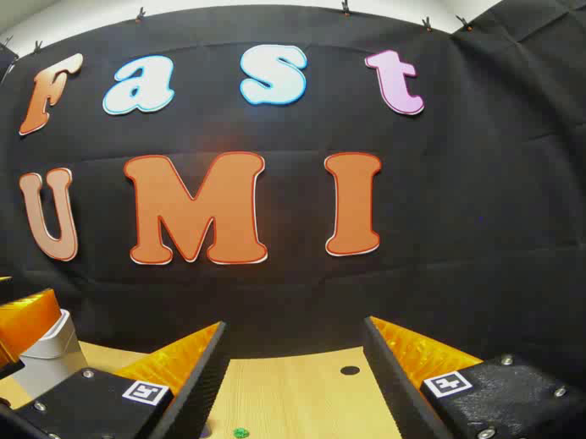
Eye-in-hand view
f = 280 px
From the spot at (215, 251), how far is the spot at (249, 364)? Report lengths in inches. 17 inches.
Report the depth value at the spot at (284, 74). Report lengths in inches. 26 inches.
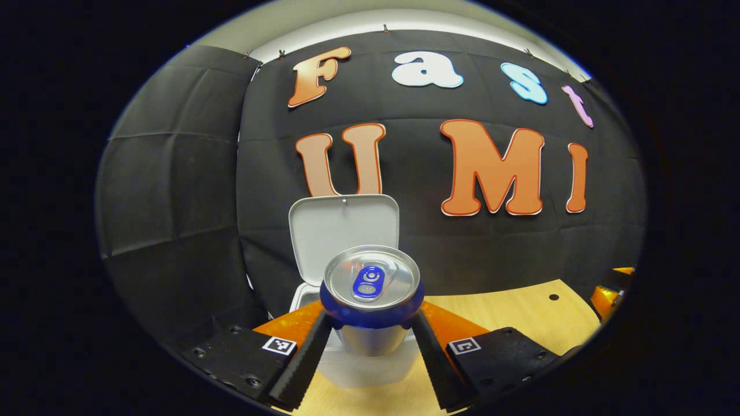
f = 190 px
From the spot at (411, 197), how far is the spot at (299, 160)? Report lengths in inches. 18 inches.
Report the depth value at the spot at (318, 289). Report lengths in inches. 14 inches.
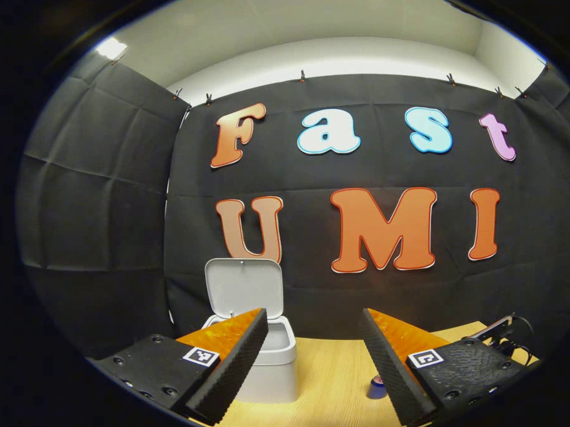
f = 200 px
From the spot at (201, 113), how far is the spot at (147, 178)? Report lengths in inches. 23 inches.
Report the depth value at the spot at (147, 178). Report lengths in inches. 32 inches.
